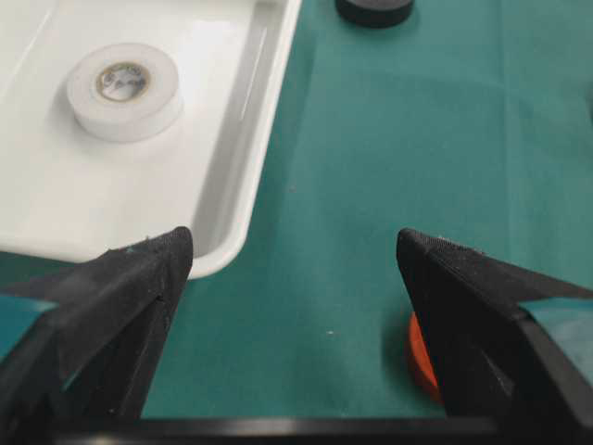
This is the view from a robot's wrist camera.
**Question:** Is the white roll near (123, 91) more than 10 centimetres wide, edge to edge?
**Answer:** No

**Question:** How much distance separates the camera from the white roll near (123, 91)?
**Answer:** It's about 412 millimetres away.

